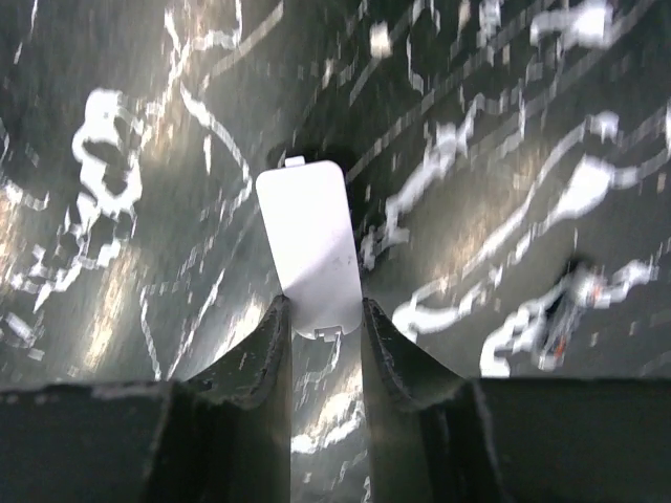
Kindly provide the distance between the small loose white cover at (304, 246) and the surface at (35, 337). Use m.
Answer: 0.146
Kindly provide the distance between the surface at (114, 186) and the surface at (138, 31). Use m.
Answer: 0.053
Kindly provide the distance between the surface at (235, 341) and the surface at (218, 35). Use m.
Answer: 0.119
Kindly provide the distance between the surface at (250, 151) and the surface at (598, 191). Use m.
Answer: 0.115
